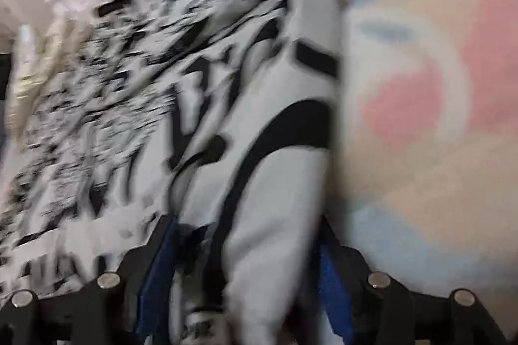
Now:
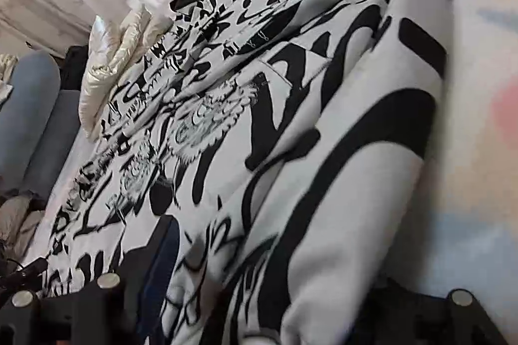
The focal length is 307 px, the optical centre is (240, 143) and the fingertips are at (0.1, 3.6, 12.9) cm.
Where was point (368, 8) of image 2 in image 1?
[269, 21]
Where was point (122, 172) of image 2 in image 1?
[54, 180]
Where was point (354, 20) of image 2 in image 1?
[256, 33]
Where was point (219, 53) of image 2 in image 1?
[139, 61]
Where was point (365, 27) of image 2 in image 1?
[264, 40]
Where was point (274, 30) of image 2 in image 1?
[188, 40]
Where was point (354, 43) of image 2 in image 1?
[254, 55]
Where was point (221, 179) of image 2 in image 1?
[147, 181]
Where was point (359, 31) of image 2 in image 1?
[259, 44]
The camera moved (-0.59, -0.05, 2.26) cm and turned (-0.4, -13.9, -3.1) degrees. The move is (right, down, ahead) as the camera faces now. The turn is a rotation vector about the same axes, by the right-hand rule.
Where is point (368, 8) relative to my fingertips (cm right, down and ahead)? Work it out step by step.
Match in image 1: (269, 21)
Lens distortion: too large to triangulate
Depth ≈ 13.5 cm
Right of the camera ≈ 6.5 cm
Down from the camera ≈ -6.9 cm
From the fingertips = (right, down, depth) - fingertips = (6.5, -6.9, 13.5) - (0.1, 3.6, 12.9) = (6.4, -10.5, 0.6) cm
Between the fingers? no
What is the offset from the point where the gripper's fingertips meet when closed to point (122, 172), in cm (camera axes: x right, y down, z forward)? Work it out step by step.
Match in image 1: (54, 180)
Lens distortion: too large to triangulate
Depth ≈ 34.4 cm
Right of the camera ≈ -13.9 cm
Down from the camera ≈ 3.3 cm
From the fingertips = (right, down, depth) - fingertips = (-13.9, 3.3, 34.4) - (0.1, 3.6, 12.9) = (-14.0, -0.3, 21.5) cm
Between the fingers? no
